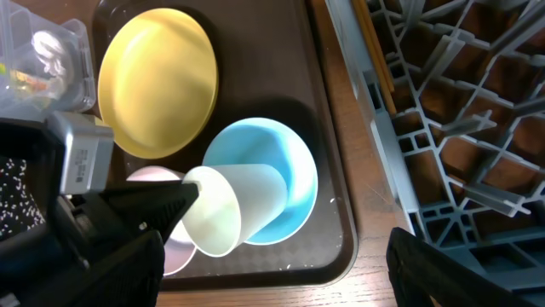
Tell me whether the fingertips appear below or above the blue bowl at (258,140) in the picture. Below.
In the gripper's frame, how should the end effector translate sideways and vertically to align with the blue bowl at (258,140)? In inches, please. 0.5 inches left and 1.7 inches down.
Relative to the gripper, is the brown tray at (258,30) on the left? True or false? True.
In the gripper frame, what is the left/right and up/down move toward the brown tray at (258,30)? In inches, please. 0.6 inches left and 2.6 inches up.
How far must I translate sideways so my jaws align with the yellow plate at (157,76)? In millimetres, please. 148 millimetres left.
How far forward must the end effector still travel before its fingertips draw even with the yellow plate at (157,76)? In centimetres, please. 29.4 centimetres.
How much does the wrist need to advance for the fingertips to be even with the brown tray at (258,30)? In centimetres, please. 26.8 centimetres.
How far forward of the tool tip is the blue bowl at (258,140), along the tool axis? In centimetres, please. 20.7 centimetres.
